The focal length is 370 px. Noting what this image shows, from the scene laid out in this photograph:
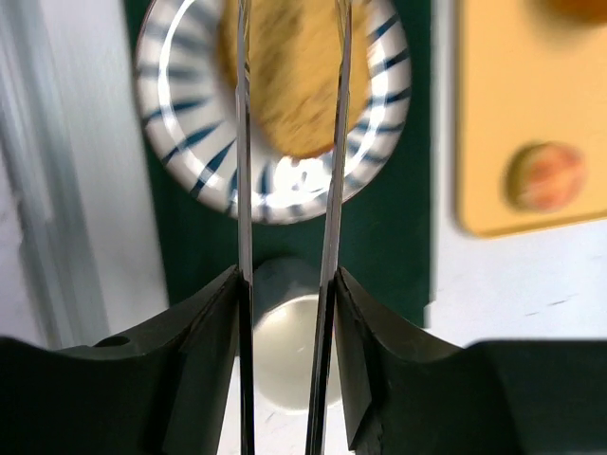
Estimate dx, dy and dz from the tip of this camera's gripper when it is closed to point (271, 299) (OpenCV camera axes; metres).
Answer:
(-0.013, 0.023, 0.072)

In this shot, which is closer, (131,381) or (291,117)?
(131,381)

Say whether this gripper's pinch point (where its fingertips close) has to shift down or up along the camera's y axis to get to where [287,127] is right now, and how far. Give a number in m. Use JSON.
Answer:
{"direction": "up", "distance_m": 0.086}

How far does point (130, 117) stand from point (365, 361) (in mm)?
275

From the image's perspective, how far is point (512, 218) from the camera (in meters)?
0.378

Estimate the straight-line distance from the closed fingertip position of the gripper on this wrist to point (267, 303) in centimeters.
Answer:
7.3

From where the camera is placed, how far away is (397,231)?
32.8cm

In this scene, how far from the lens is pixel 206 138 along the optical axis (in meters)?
0.278

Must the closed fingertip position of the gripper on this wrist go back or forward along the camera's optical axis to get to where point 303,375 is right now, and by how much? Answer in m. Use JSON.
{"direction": "forward", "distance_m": 0.082}

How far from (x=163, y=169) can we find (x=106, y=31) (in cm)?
10.3

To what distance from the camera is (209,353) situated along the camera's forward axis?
0.093 m

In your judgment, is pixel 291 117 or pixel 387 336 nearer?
pixel 387 336

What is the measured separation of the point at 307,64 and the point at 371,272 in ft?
0.596

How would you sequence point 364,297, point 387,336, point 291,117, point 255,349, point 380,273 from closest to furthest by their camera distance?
point 387,336
point 364,297
point 255,349
point 291,117
point 380,273

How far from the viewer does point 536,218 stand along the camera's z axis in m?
0.384

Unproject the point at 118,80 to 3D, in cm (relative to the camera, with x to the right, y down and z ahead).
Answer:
(-13.7, -11.3, 27.1)

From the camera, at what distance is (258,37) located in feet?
0.746

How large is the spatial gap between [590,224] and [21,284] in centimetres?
55.1

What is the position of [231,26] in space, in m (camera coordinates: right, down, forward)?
(-0.049, -0.142, 0.252)

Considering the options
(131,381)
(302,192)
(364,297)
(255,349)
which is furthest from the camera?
(302,192)

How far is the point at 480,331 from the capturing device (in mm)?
407

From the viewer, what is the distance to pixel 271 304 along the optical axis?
21.3 cm

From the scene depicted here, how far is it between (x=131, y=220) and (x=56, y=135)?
0.080 meters

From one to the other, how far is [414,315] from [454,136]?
0.171 meters

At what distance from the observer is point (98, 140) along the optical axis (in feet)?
0.910

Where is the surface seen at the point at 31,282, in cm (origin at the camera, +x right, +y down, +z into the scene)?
(-21.1, 3.9, 28.5)

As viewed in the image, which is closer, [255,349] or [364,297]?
[364,297]
